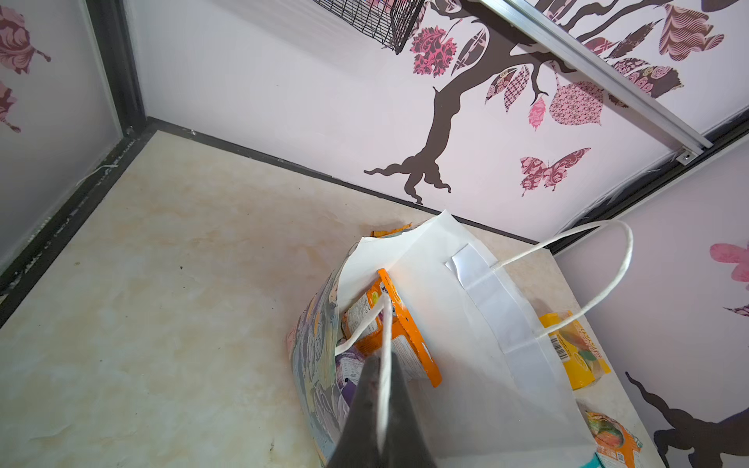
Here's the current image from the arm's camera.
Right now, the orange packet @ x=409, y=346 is nine inches from the gripper tips.
